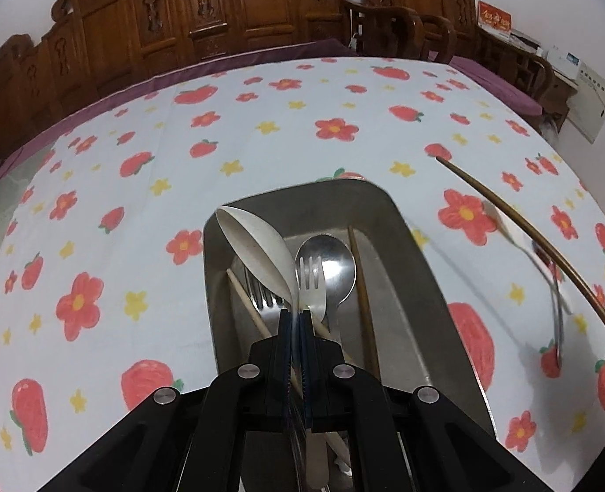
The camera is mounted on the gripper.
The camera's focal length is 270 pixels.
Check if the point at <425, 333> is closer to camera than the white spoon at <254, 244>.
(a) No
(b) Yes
a
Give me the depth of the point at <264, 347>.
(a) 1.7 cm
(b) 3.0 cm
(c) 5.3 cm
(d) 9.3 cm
d
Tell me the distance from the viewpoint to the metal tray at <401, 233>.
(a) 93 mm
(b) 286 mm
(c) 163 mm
c
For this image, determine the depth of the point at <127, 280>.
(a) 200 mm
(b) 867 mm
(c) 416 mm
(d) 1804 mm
a
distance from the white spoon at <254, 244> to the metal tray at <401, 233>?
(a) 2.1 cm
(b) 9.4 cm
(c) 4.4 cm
b
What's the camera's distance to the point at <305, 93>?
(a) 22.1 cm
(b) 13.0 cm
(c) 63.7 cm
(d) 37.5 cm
d
